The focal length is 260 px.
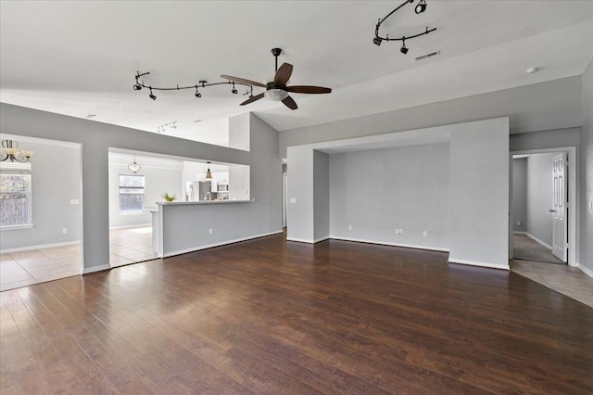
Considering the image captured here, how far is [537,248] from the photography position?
610 cm

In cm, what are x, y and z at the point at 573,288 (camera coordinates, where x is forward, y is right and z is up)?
(349, 376, -124)

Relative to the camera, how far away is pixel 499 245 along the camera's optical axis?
4.40 m

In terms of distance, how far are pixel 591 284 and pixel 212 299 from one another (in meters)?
5.27

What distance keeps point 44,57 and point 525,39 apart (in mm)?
6629

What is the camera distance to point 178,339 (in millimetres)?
2277

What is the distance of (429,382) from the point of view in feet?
5.74

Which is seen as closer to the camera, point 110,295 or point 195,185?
point 110,295

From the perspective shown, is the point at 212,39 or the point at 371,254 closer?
the point at 212,39

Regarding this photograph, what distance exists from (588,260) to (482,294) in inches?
94.8

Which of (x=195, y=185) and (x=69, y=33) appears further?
(x=195, y=185)

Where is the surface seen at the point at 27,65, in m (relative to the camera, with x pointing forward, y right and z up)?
(3.67, -3.85, 1.89)

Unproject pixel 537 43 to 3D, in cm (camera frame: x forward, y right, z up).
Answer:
(356, 335, 214)

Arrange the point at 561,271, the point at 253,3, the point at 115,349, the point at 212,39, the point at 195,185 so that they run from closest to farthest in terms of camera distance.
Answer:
the point at 115,349
the point at 253,3
the point at 212,39
the point at 561,271
the point at 195,185

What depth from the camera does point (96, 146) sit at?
4.26 metres

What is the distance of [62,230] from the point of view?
645 centimetres

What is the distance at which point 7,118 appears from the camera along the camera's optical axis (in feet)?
11.1

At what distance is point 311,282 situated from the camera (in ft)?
12.3

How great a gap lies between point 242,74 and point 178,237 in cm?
352

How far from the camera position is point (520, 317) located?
2684 millimetres

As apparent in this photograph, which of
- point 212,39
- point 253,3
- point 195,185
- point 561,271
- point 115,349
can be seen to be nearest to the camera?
point 115,349

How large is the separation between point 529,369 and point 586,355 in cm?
63

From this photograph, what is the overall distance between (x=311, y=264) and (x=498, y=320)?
107 inches
